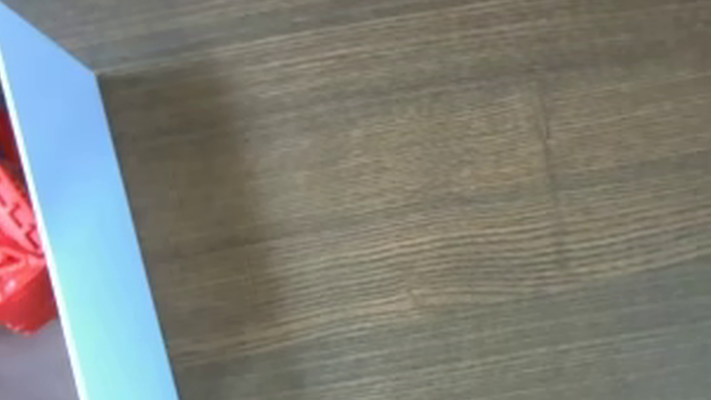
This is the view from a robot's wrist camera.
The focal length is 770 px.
Straight-line distance, the surface at column 610, row 198 to the container @ column 107, row 250?
A: 0.147 metres
B: 0.230 metres
B
How far away does the surface at column 608, row 55 sit from the point where this was shot?
A: 0.099 metres
B: 0.192 metres
C: 0.373 metres
C
For this photo, is the surface at column 29, row 250 or the surface at column 351, row 1 closer to the camera?
A: the surface at column 29, row 250
B: the surface at column 351, row 1
A
